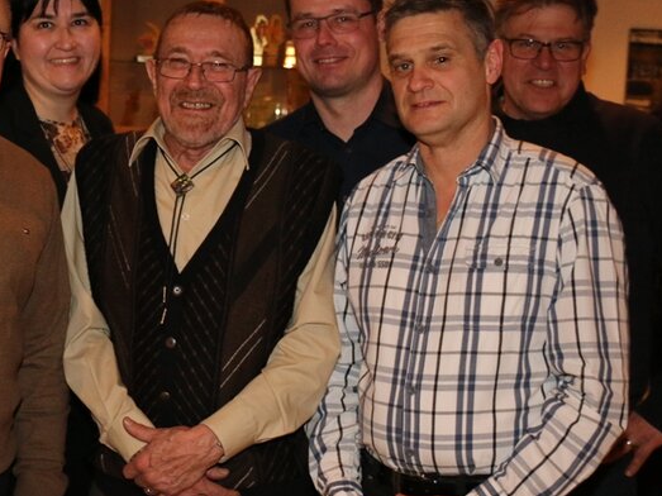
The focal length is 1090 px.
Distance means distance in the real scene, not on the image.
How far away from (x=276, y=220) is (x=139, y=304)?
31 cm

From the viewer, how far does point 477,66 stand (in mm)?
1981

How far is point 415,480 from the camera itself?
1923 millimetres

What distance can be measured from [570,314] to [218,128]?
2.61ft

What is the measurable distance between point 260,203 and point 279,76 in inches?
165

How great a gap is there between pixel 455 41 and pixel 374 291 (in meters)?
0.47

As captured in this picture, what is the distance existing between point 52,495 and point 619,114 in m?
1.43

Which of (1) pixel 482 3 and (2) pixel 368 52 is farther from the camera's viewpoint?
(2) pixel 368 52

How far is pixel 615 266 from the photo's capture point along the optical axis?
1.87m

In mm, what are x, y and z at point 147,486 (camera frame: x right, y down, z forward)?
(-349, 456, 2065)

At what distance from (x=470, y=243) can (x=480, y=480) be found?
40 centimetres

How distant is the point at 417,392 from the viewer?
1.89 m

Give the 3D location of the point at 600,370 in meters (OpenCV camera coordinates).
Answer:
(0.44, 0.20, 1.86)

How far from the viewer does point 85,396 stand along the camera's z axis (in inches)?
82.8

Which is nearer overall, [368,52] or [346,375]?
[346,375]

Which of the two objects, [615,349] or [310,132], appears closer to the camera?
[615,349]

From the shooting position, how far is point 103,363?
2.13 meters

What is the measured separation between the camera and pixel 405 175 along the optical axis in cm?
206

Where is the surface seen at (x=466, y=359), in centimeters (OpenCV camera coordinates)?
(22, 19, 186)

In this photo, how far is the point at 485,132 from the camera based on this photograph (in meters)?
1.99

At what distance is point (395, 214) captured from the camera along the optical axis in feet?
6.63
